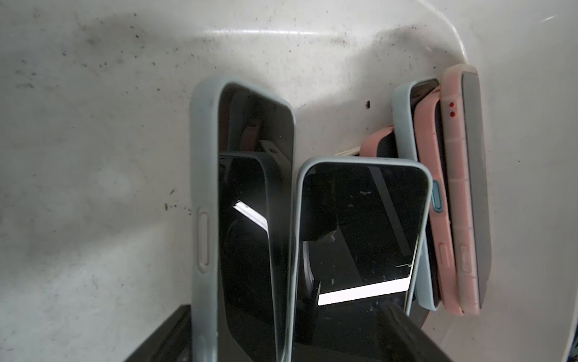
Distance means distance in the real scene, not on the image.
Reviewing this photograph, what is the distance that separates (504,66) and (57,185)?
0.276 metres

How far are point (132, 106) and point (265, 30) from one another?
7.6 centimetres

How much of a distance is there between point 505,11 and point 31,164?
0.266 metres

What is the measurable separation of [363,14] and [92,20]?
13.6cm

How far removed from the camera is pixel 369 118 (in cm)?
16.9

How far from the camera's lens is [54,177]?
4.05 inches

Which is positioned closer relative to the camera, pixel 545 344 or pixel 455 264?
pixel 455 264

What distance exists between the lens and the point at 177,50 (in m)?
0.115

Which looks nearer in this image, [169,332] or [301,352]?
[169,332]

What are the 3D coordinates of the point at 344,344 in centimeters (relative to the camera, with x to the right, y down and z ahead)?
(3.6, 9.7, 15.4)

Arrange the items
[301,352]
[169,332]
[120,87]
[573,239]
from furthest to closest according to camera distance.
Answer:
[573,239], [301,352], [120,87], [169,332]

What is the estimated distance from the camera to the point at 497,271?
21.2cm

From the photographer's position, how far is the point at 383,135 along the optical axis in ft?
0.474

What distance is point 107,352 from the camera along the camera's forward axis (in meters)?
0.120

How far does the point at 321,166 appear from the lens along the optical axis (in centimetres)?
12.6

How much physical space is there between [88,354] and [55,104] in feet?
0.362

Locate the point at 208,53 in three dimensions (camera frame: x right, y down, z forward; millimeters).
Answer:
(-40, -60, 120)

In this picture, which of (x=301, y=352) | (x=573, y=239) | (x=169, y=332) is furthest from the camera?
(x=573, y=239)

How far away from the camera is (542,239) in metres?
0.185

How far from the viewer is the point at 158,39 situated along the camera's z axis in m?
0.111

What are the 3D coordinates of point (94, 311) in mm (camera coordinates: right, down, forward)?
(-94, 59, 115)

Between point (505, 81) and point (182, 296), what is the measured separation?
25.6cm
